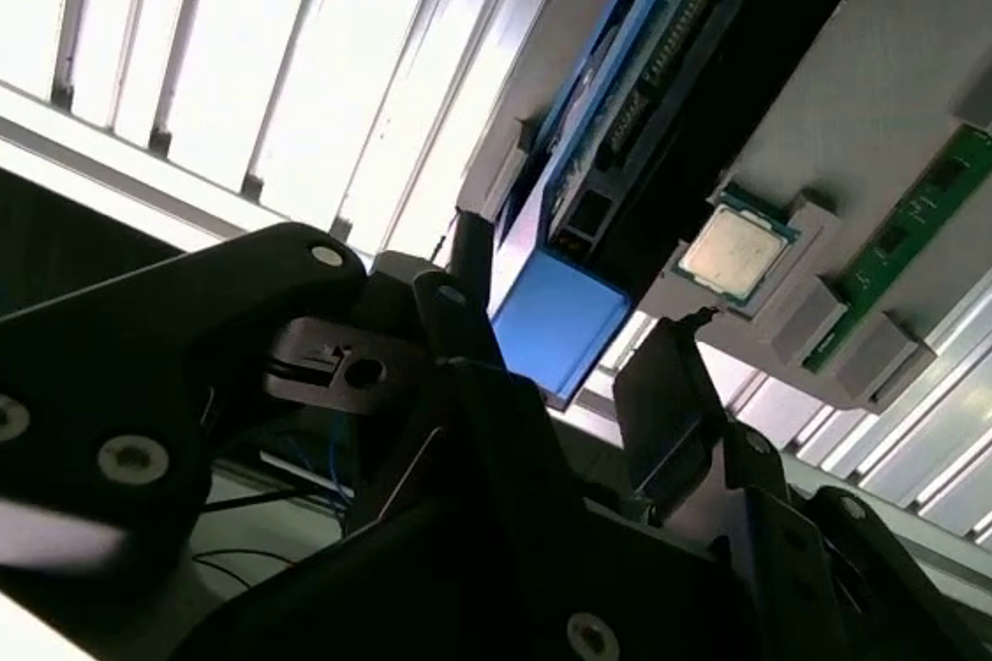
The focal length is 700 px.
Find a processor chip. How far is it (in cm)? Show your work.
Position in the image: (737, 245)
Endpoints: (710, 288), (759, 217)
Apparent size = √((759 - 710)² + (288 - 217)²) = 86 px
Actual size ≈ 3.3 cm
Depth = focal length · actual size / apparent size = 700 · 3.3 / 86 = 26.9 cm
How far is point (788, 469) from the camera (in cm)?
34.8
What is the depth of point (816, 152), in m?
0.262
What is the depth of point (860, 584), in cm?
10.3
